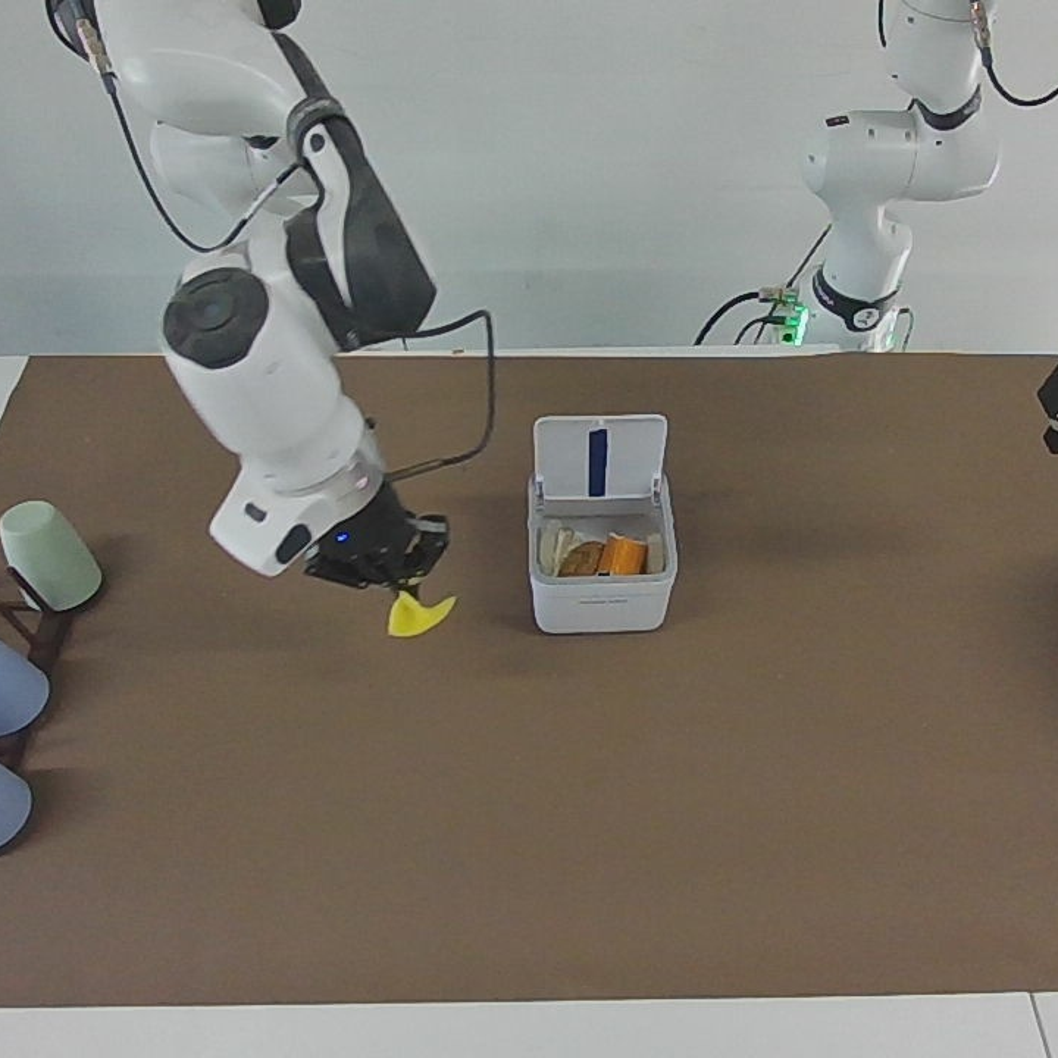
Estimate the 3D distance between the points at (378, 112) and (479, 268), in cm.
38.0
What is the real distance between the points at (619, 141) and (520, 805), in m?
1.279
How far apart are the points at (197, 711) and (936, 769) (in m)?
0.754
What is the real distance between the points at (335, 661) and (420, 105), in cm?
109.6
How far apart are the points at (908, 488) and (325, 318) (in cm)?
76.9
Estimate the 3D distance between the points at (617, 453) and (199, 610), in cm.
49.5
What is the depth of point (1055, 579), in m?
1.044
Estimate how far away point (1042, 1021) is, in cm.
77.7
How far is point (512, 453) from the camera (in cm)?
113.9
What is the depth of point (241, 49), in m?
0.649
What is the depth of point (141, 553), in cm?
104.1
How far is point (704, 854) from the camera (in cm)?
85.8
